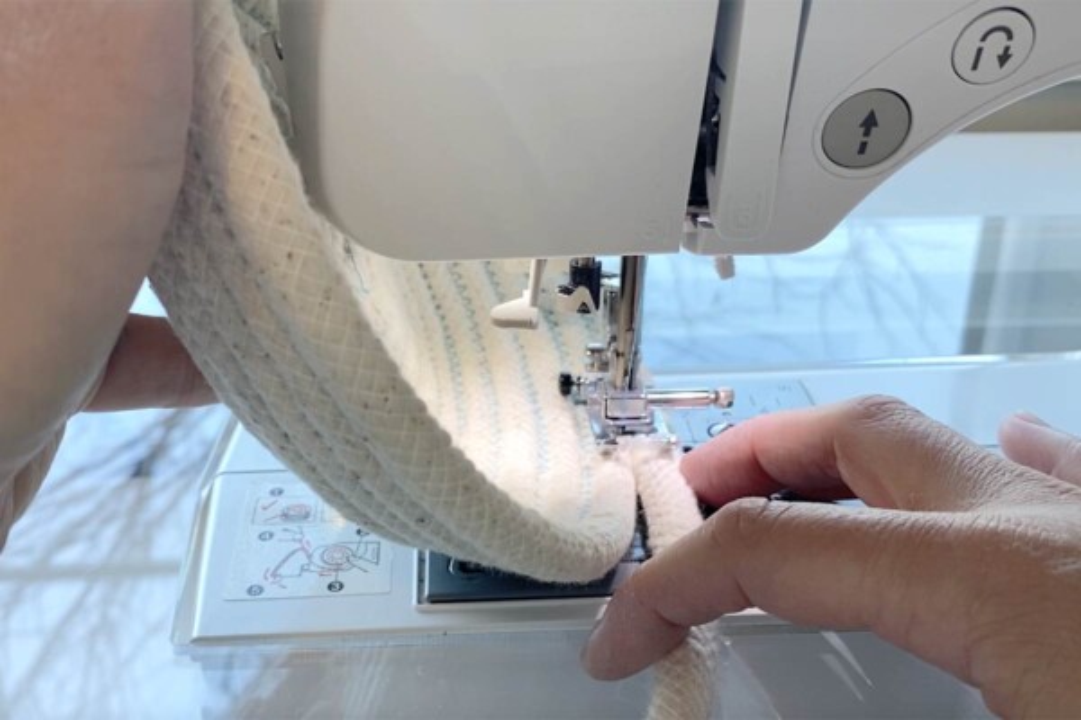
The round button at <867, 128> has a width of 17mm.
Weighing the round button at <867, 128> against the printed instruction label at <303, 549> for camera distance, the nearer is the round button.
